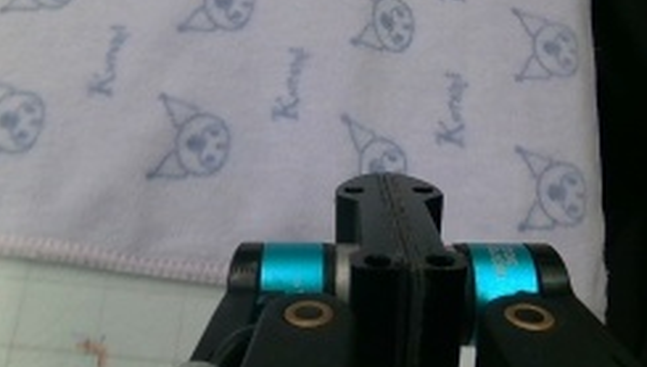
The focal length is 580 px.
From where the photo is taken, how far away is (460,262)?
0.268 ft

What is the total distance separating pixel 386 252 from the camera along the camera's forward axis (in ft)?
0.280

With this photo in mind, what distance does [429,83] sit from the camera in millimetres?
198

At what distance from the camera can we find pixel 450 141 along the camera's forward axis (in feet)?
0.629

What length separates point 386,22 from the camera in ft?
0.668

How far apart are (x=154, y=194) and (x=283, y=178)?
41 mm

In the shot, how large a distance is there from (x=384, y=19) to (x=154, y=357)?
0.443 feet

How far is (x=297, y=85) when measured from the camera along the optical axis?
0.194m

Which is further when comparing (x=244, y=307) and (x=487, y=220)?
(x=487, y=220)

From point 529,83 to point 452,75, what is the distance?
2.7cm

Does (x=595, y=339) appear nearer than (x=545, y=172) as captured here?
Yes

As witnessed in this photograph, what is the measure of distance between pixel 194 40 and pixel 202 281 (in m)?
0.082

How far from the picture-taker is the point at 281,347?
2.65 inches

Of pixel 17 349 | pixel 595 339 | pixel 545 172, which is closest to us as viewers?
pixel 595 339

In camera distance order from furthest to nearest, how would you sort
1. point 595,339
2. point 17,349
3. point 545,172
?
point 545,172
point 17,349
point 595,339

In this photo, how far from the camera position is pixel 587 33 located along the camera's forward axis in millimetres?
211

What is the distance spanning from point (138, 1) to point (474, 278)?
16.2 centimetres

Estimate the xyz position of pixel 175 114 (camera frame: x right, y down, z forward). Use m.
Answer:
(-0.048, -0.022, 0.188)

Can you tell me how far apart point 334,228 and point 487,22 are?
0.095m

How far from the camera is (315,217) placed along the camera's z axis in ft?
0.592

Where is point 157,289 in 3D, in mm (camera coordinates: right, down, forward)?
(-50, 32, 172)

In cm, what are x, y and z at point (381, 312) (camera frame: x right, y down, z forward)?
(0.8, 1.9, 8.2)

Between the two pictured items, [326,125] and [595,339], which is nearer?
[595,339]
